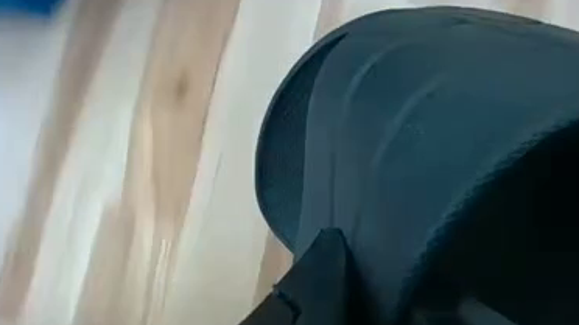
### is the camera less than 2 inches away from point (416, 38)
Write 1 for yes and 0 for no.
0

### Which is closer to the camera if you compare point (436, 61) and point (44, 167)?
point (436, 61)

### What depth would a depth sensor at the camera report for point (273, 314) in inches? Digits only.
2.7

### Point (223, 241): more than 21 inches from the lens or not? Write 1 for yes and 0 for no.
0

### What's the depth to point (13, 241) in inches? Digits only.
10.3

